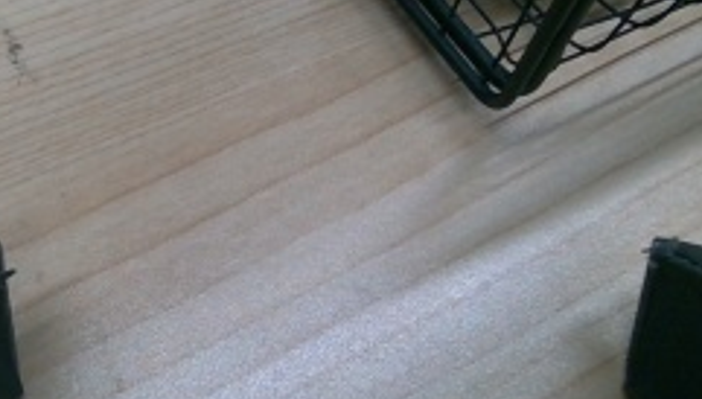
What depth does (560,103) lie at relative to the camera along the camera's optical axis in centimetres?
12.9

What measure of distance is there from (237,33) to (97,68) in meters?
0.03

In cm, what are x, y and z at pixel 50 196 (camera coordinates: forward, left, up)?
(10.4, 5.3, 0.1)

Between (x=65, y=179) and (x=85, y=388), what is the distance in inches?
1.50

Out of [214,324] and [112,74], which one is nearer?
[214,324]

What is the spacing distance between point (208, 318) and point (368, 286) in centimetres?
2.7

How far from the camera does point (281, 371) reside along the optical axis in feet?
0.32

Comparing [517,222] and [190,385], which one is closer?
[190,385]

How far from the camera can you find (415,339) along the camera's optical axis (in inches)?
4.02

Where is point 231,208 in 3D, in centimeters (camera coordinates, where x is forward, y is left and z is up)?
(10.8, 2.1, -0.2)

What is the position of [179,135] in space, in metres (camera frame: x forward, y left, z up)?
(0.114, 0.032, 0.012)

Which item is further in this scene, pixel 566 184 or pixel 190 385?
pixel 566 184

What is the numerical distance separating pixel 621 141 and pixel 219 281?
7.9 cm

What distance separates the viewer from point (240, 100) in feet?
0.39

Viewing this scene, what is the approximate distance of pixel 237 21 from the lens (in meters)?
0.13

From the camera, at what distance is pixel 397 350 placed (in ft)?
0.33

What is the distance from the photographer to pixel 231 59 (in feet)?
0.41

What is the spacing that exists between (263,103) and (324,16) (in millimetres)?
26

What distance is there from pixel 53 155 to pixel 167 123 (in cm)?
2.2

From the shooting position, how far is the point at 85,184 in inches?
4.19

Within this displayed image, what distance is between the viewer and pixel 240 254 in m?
0.10
